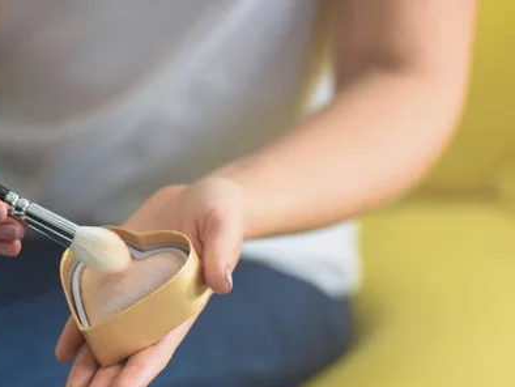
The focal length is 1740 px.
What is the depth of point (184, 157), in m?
1.085
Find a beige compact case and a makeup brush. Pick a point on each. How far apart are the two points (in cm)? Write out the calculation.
Beige compact case: at (135, 294), depth ≈ 81.4 cm
Makeup brush: at (20, 209), depth ≈ 81.1 cm
Gap in the image plane ≈ 6.7 cm
Depth gap = 81.4 − 81.1 = 0.3 cm
Total distance = √(gap in the image plane² + depth gap²) = √(6.7² + 0.3²) = 6.7 cm
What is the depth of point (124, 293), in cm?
81.7
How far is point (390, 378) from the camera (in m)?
1.048
